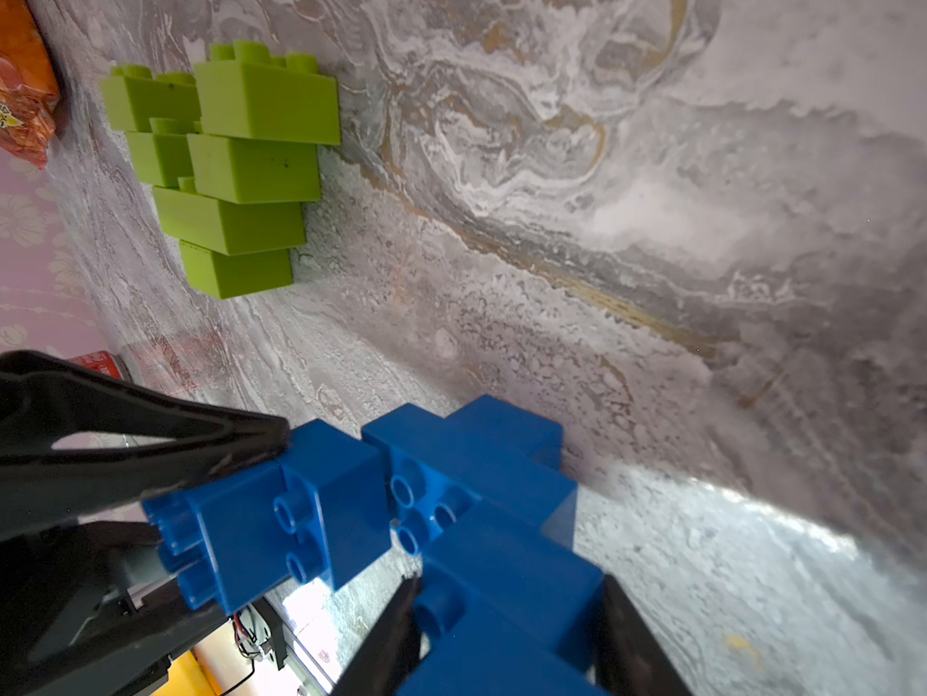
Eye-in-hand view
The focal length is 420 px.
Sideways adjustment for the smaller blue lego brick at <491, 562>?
0.003m to the left
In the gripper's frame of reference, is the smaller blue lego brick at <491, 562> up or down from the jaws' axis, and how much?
0.016m up
